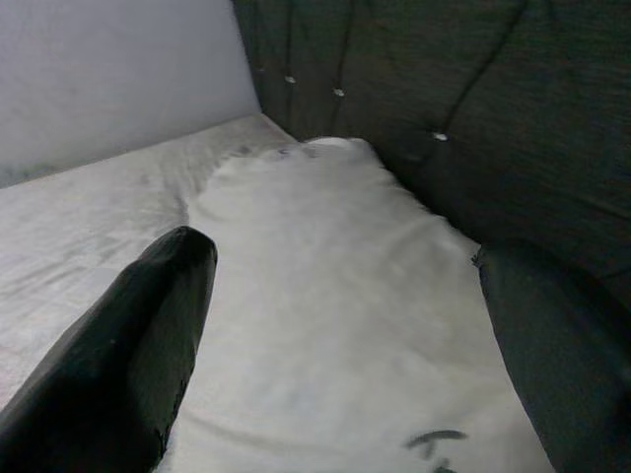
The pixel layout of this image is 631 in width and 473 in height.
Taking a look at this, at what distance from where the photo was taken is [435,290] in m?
0.310

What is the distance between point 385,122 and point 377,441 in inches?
18.64

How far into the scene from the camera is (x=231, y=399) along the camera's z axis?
0.931 ft

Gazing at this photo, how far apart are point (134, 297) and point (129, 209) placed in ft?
3.094

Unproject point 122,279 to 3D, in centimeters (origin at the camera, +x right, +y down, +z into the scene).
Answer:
(-3.4, 0.8, 7.1)

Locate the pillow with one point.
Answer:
(325, 296)

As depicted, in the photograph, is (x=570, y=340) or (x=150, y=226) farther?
(x=150, y=226)

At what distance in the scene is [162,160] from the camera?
1163mm

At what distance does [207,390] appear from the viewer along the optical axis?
11.87 inches

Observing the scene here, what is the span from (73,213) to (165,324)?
105.5 cm

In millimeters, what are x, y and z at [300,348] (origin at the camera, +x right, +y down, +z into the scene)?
(-12, 83, 290)

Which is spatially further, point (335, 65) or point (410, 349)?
point (335, 65)

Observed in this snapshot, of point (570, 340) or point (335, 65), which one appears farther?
point (335, 65)

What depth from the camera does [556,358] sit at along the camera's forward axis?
0.072 meters

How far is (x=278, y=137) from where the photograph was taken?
1.130m

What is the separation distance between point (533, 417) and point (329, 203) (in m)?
0.356

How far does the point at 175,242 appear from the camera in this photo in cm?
8.7

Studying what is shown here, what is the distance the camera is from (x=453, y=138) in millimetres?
471
